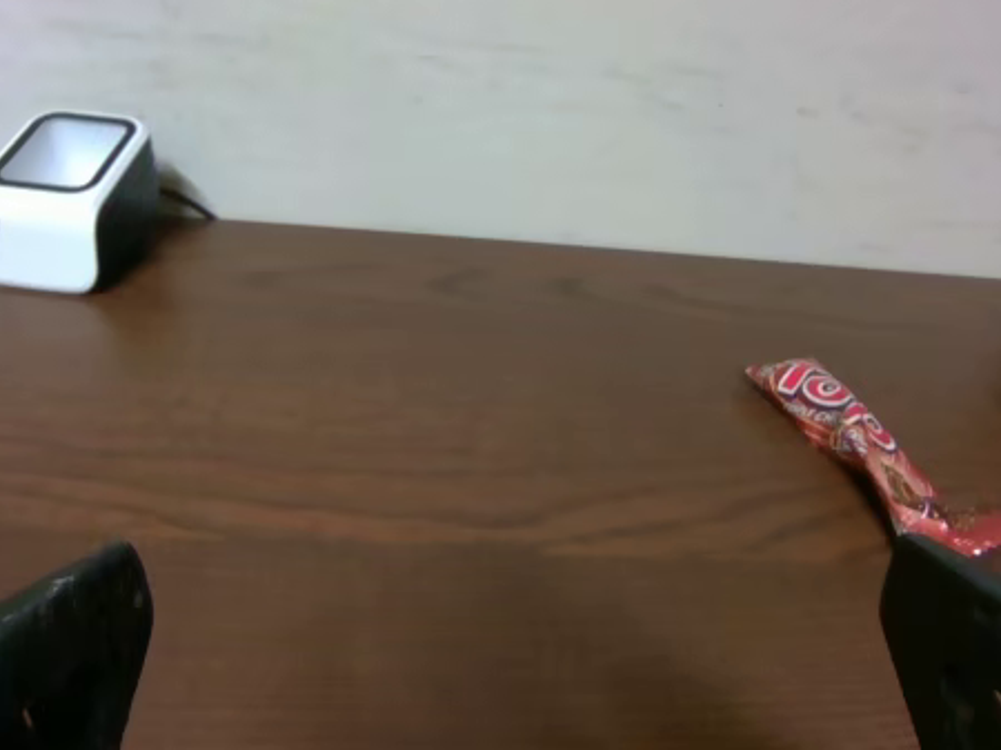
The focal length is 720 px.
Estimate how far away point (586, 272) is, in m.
0.572
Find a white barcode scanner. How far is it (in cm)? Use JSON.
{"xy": [58, 205], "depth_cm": 44.3}
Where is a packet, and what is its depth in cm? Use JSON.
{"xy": [846, 430], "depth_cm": 38.9}
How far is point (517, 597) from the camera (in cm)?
29.9
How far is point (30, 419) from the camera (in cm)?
36.1
